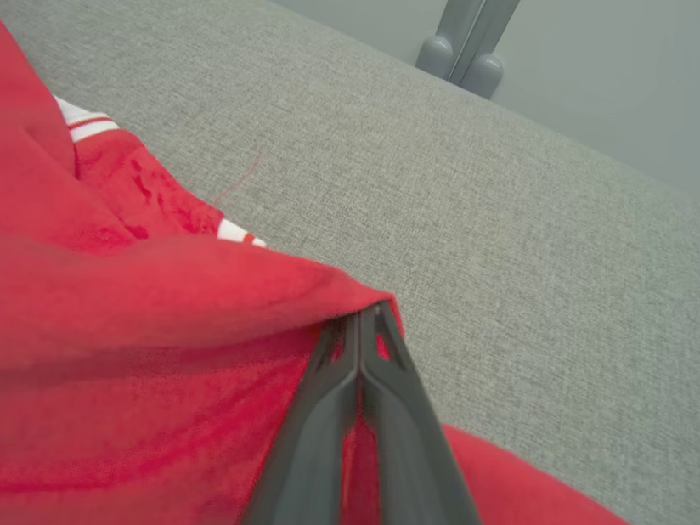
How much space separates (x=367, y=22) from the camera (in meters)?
0.521

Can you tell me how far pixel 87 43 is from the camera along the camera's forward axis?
0.196m

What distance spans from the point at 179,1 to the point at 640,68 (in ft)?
1.532

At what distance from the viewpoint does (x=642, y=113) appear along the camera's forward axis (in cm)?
48.5

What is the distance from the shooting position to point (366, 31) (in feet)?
1.734

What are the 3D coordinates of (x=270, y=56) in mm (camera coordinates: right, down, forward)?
(-43, -111, 227)

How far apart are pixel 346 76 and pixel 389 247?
0.116m

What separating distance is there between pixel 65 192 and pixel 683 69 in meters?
0.564

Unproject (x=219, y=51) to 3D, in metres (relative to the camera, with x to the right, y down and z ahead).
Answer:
(-0.068, -0.110, 0.217)

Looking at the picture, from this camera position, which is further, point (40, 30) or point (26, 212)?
point (40, 30)

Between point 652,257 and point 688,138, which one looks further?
point 688,138

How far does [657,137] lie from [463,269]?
47.9 centimetres

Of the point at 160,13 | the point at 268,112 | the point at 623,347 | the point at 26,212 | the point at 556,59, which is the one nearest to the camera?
the point at 26,212

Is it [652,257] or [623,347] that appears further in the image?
[652,257]

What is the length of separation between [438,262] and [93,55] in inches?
7.30

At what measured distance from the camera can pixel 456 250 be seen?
180 mm

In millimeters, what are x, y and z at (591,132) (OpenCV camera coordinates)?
(301, -162, 525)

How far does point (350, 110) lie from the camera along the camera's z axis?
21.6 cm

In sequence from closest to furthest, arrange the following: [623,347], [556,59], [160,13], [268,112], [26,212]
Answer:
[26,212]
[623,347]
[268,112]
[160,13]
[556,59]

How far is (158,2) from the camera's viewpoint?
0.760 feet

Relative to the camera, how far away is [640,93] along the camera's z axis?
1.541 feet

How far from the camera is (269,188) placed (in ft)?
0.570

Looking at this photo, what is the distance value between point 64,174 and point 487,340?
156mm
